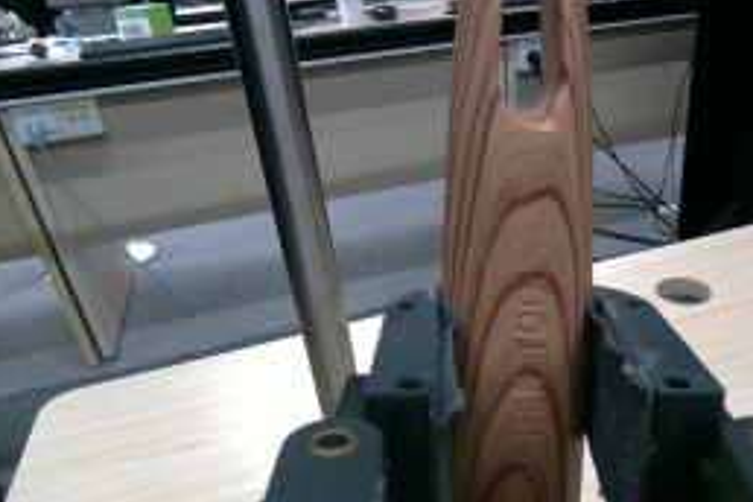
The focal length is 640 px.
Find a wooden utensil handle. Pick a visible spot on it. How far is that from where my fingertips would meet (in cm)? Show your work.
Where the fingertips would meet: at (518, 337), depth ≈ 11.4 cm
Wooden utensil handle: at (518, 307), depth ≈ 9.6 cm
Ahead = object depth − fingertip depth = 9.6 − 11.4 = -1.8 cm
Right of the fingertips ≈ -0.1 cm
Down from the fingertips ≈ -0.6 cm
Total distance = √(ahead² + right² + down²) = √((-1.8)² + (-0.1)² + (-0.6)²) = 1.9 cm
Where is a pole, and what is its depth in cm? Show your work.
Location: (284, 164)
Edges: (267, 180), (315, 169)
Size in the image = √((315 − 267)² + (180 − 169)²) = 49 px
Actual size ≈ 1.5 cm
Depth = focal length × actual size / size in the image = 640 × 1.5 / 49 = 19.6 cm
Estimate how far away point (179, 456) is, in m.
0.43
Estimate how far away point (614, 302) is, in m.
0.11
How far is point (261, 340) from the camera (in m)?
1.68
